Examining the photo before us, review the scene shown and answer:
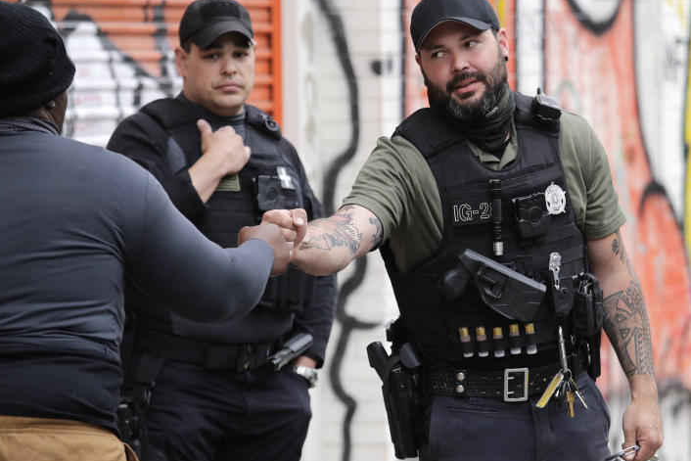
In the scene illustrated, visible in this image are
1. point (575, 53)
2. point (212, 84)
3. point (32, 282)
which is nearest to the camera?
point (32, 282)

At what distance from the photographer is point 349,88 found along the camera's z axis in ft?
36.9

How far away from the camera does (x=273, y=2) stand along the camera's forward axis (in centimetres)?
1127

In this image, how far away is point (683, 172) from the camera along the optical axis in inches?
564

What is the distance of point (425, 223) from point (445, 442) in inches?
24.0

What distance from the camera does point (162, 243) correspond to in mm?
5364

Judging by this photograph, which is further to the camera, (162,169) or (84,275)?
(162,169)

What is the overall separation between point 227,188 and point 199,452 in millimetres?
853

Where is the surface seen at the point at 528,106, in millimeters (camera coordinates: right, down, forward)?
(527, -359, 7383)

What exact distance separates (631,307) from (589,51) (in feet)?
19.1

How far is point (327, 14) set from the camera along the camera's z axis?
36.8 ft

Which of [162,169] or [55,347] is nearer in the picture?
[55,347]

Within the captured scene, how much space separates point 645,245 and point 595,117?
3.23 feet

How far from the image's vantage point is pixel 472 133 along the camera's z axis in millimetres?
7152

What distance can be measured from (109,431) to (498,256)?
1.93 m

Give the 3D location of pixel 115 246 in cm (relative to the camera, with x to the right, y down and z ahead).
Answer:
(-48, 3, 529)

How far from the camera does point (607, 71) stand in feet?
43.9

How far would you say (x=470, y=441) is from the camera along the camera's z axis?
699 centimetres

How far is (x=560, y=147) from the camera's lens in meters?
7.28

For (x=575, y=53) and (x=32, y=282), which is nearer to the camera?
(x=32, y=282)

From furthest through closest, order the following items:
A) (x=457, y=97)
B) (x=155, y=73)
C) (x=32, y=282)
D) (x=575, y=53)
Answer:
(x=575, y=53) → (x=155, y=73) → (x=457, y=97) → (x=32, y=282)

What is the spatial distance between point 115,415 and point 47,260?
1.58ft

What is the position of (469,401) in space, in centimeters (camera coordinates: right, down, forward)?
(34, 47, 706)
